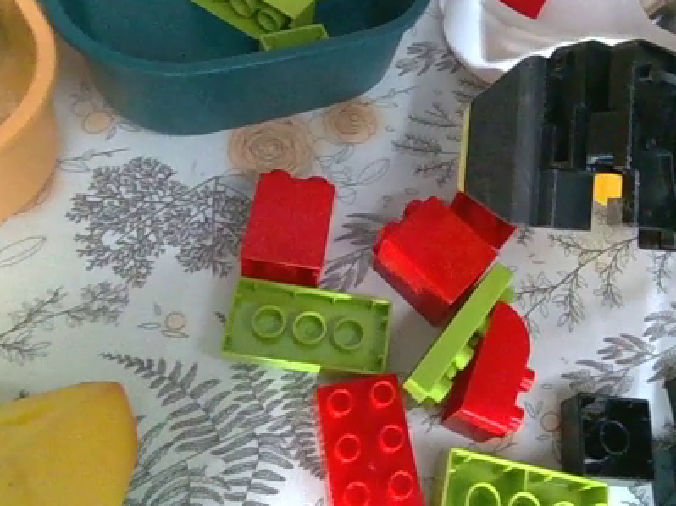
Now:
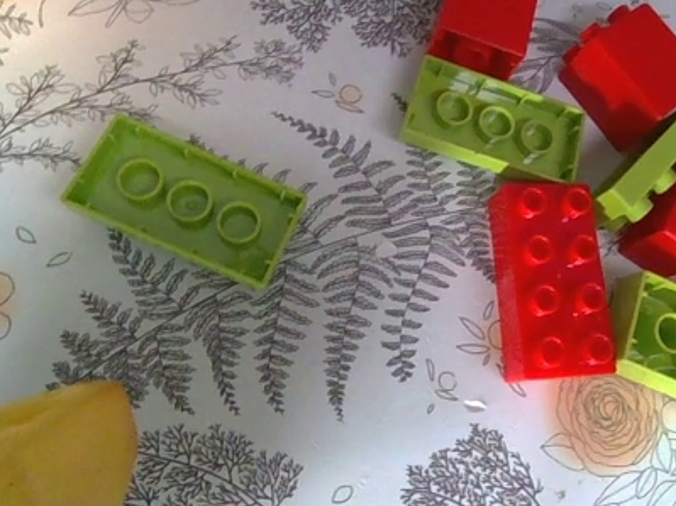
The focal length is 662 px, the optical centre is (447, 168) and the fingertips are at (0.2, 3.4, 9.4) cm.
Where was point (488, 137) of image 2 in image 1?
[303, 343]
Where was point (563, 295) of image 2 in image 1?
[375, 487]
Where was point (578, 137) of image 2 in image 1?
[387, 327]
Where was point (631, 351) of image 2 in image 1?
out of view
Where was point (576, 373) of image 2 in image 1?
out of view
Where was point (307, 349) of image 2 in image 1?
out of view
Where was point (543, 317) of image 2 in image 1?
out of view
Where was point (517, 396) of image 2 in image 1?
out of view
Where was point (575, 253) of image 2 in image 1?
[383, 443]
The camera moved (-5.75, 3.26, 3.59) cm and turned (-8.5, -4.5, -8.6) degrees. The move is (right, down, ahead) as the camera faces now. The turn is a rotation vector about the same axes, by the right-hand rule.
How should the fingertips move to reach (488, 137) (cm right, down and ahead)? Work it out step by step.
Same point in image 1: (303, 343)
Lens distortion: small
Corrected for the turn = (303, 343) rotated by (8.5, 4.5, 8.6) degrees = (343, 221)
Parallax in x = 343 - 488 = -145 px
Pixels from centre = 343 - 447 = -104 px
Depth = (focal length · move right - pixels from centre · move ahead) / parallax = (662 · (-5.75) - (-104) · 3.59) / (-145) = (-3806.5 - (-373.36)) / (-145) = -3433.14 / (-145) = 23.7 cm
Right of the camera = (x - centre x) · depth / focal length = (488 - 447) · 23.7 / 662 = 1.5 cm
Down from the camera = (y - centre y) · depth / focal length = (137 - 168) · 23.7 / 662 = -1.1 cm
Offset = (right, down, depth) - fingertips = (1.5, -1.1, 23.7) - (0.2, 3.4, 9.4) = (1.3, -4.5, 14.3) cm
Between the fingers? no
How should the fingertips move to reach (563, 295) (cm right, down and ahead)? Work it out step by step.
Same point in image 1: (375, 487)
Lens distortion: small
Corrected for the turn = (375, 487) rotated by (8.5, 4.5, 8.6) degrees = (393, 362)
Parallax in x = 393 - 563 = -170 px
Pixels from centre = 393 - 447 = -54 px
Depth = (focal length · move right - pixels from centre · move ahead) / parallax = (662 · (-5.75) - (-54) · 3.59) / (-170) = (-3806.5 - (-193.86)) / (-170) = -3612.64 / (-170) = 21.3 cm
Right of the camera = (x - centre x) · depth / focal length = (563 - 447) · 21.3 / 662 = 3.7 cm
Down from the camera = (y - centre y) · depth / focal length = (295 - 168) · 21.3 / 662 = 4.1 cm
Offset = (right, down, depth) - fingertips = (3.7, 4.1, 21.3) - (0.2, 3.4, 9.4) = (3.5, 0.7, 11.9) cm
Between the fingers? no
